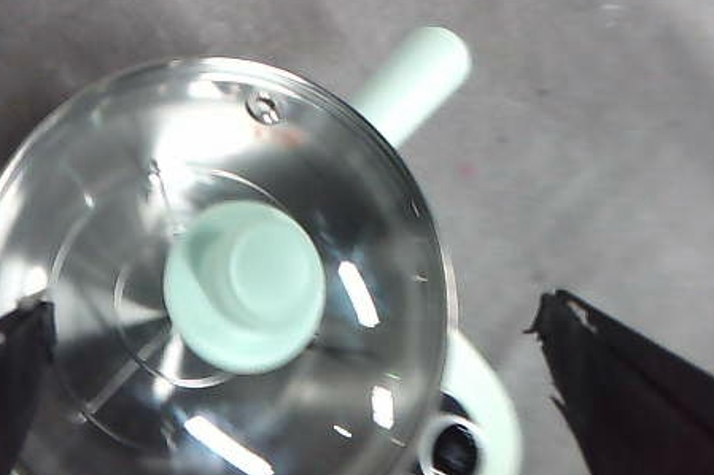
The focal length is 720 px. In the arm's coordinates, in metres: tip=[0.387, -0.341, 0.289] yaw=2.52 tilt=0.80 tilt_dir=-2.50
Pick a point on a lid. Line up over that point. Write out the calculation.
Lid: at (172, 432)
Spot straight below the gripper: (208, 368)
Offset right in the image ≈ -0.003 m
Offset up in the image ≈ -0.015 m
Image right, in the arm's axes = (cos(yaw), sin(yaw)) = (cos(2.52), sin(2.52)) = (-0.813, 0.582)
Image up, in the arm's axes = (-sin(yaw), cos(yaw)) = (-0.582, -0.813)
Move = offset right · image right + offset up · image up = -0.003 · (-0.813, 0.582) + (-0.015) · (-0.582, -0.813) = (0.011, 0.010) m
Goal = tip + move = (0.387, -0.341) + (0.011, 0.010) = (0.398, -0.331) m
Length of the move = √(0.011² + 0.010²) = 0.015 m
Lined up before the move (within 0.02 m)? 0.015 < 0.02, so yes
